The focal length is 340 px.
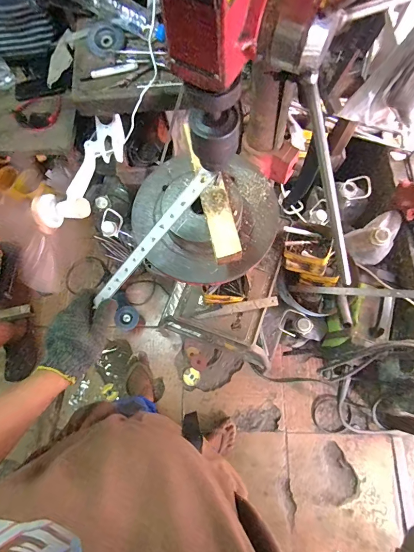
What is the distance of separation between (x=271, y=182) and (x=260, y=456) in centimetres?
109.1

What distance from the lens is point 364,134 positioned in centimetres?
108.2

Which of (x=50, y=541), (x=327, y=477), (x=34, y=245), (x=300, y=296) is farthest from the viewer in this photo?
(x=327, y=477)

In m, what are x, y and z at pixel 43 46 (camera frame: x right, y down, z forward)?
(-0.571, -0.801, 1.176)

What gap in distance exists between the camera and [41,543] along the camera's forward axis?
0.204 meters

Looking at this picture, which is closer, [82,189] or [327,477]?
[82,189]

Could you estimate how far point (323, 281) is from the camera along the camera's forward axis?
990 mm

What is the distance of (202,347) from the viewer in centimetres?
137.9

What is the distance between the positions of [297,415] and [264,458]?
0.203m

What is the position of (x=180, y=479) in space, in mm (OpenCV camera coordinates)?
(-25, 191, 317)

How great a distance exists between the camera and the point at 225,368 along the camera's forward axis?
1.355 m

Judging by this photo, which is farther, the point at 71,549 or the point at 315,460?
the point at 315,460

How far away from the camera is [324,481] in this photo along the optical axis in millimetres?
1219

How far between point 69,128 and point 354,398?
141.9 cm

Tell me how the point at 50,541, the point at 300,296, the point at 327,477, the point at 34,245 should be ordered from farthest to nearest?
the point at 327,477, the point at 300,296, the point at 34,245, the point at 50,541

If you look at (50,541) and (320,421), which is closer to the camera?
(50,541)

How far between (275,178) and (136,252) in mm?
309

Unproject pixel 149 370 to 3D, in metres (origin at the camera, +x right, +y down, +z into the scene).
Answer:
(-0.229, 0.378, 1.354)

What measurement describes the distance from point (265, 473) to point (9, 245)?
1.246 metres

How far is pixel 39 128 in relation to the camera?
111.6 cm

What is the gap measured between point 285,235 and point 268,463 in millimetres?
875

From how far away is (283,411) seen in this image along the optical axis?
1310 millimetres

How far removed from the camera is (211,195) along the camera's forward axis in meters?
0.495
